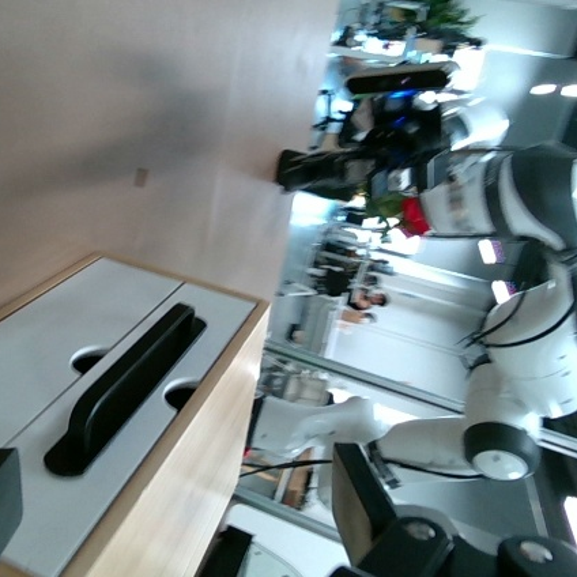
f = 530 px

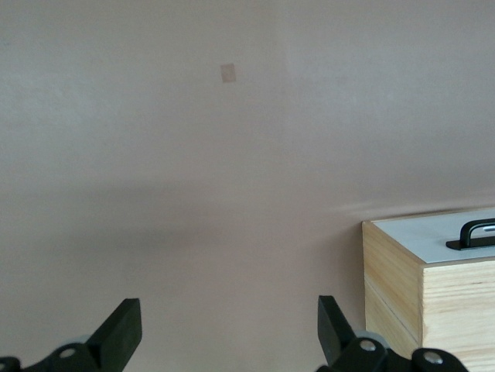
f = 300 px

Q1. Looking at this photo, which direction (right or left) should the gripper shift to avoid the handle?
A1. left

